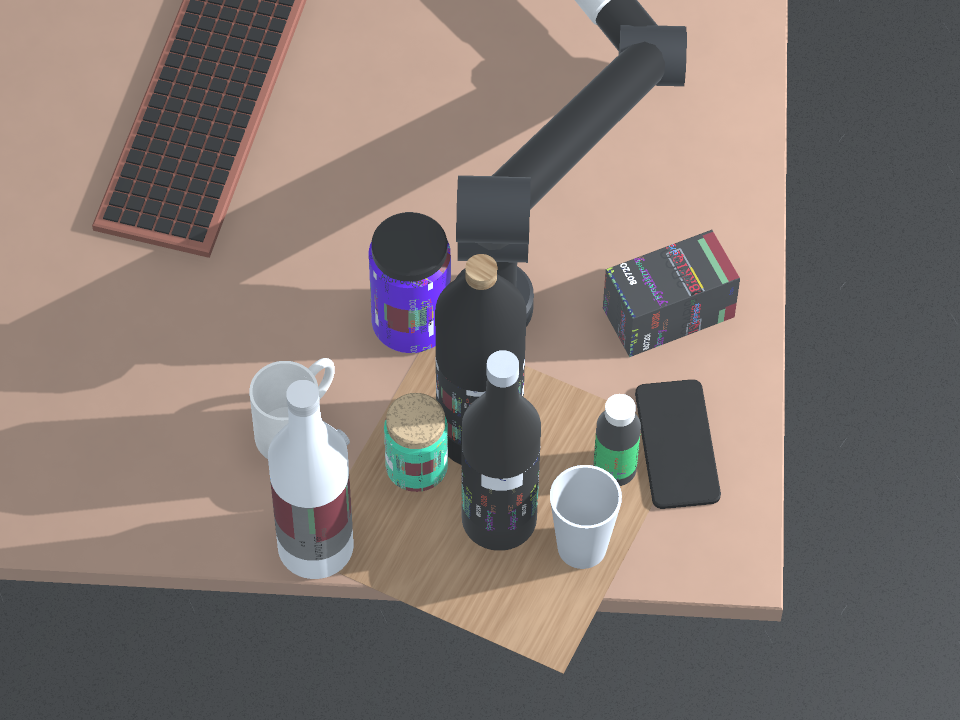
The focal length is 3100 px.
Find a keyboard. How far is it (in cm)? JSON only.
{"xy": [198, 123], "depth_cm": 335.1}
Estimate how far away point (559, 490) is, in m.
3.041
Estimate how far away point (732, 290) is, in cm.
319.6
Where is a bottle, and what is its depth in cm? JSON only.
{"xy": [500, 460], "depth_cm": 294.5}
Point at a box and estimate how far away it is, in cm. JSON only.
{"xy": [670, 293], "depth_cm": 317.1}
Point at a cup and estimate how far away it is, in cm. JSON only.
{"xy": [584, 514], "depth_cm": 309.8}
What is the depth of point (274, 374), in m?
3.125
